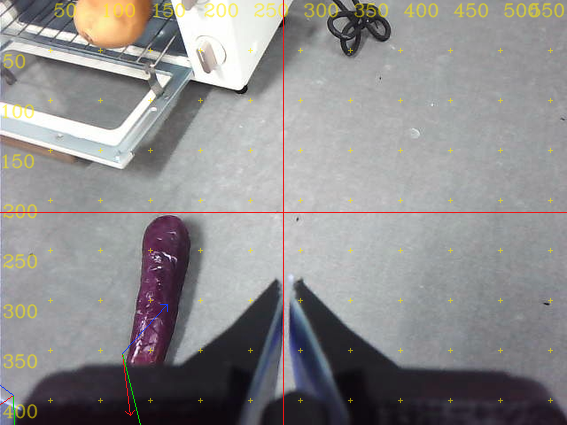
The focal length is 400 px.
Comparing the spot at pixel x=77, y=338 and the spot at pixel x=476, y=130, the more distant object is the spot at pixel x=476, y=130.
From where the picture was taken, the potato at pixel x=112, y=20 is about 0.405 m away.
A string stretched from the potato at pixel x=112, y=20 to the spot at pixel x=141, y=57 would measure 0.090 m.
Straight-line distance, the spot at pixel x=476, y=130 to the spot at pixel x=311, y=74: 0.218 m.
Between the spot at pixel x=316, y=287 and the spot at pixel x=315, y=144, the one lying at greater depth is the spot at pixel x=315, y=144.
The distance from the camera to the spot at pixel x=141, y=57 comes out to 0.495 m.
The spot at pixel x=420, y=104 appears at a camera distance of 0.497 m.
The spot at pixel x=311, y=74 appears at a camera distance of 0.532 m.
